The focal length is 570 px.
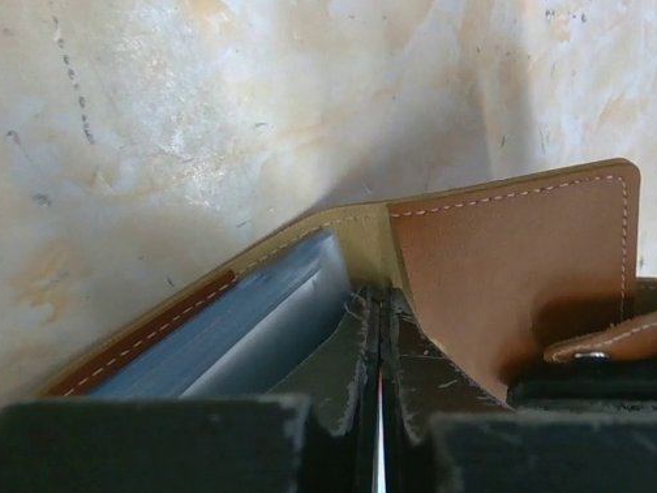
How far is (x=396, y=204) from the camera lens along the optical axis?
133 mm

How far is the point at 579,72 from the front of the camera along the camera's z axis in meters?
0.19

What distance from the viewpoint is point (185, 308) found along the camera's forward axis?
0.13 m

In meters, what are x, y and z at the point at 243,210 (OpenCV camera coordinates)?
(-0.019, -0.008, 0.129)

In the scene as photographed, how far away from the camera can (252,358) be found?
0.13 meters

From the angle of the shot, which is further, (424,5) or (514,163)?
(514,163)

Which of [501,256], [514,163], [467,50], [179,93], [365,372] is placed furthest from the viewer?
[514,163]

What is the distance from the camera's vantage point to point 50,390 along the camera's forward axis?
114mm

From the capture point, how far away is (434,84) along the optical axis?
152 mm

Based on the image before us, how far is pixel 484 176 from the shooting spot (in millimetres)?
176

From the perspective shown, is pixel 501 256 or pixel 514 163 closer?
pixel 501 256

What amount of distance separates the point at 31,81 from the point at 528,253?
0.11 meters

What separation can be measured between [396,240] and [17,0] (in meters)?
0.09

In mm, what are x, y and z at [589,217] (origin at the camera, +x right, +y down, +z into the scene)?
(62, -7, 128)

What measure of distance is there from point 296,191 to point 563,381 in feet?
0.28

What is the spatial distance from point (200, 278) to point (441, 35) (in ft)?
0.29

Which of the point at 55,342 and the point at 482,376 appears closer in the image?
the point at 55,342

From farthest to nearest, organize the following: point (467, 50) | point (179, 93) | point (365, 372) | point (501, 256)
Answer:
point (467, 50), point (501, 256), point (179, 93), point (365, 372)

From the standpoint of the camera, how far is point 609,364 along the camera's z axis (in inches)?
5.67

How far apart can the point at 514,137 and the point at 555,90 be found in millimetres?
26

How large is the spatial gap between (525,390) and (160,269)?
10.1 centimetres

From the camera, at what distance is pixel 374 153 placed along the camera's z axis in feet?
0.48

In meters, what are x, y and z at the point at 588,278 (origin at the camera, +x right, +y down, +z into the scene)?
(0.066, 0.008, 0.137)
